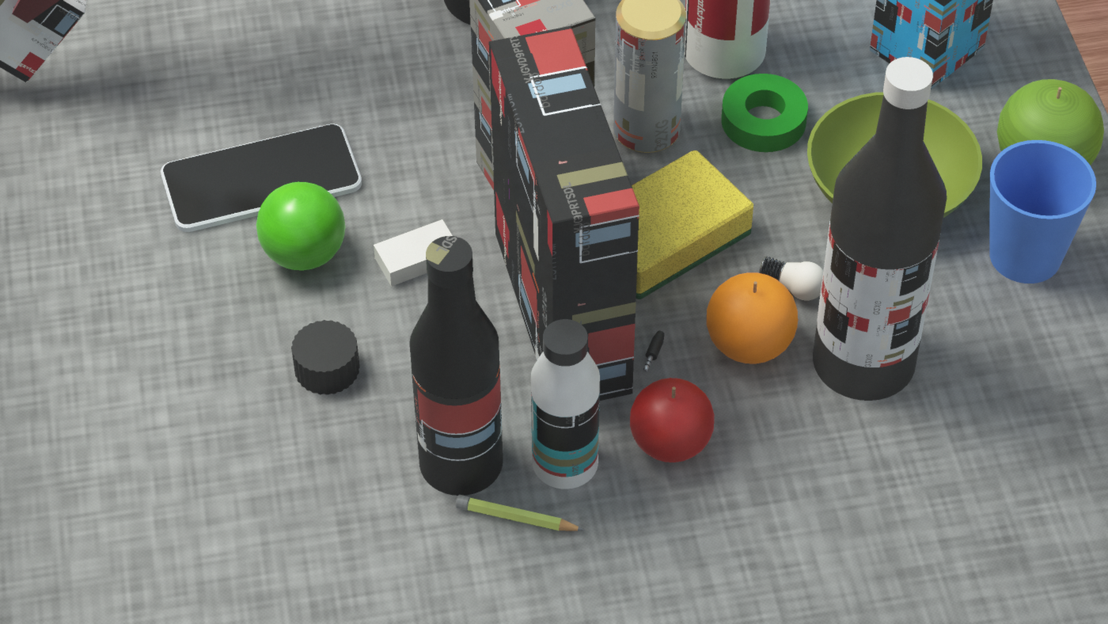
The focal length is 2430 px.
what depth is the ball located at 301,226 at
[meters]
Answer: It's 1.80 m away.
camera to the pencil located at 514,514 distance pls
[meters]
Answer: The depth is 1.70 m.
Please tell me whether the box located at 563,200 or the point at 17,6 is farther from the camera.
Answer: The point at 17,6 sits farther back.
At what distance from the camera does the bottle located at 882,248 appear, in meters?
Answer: Around 1.64 m.
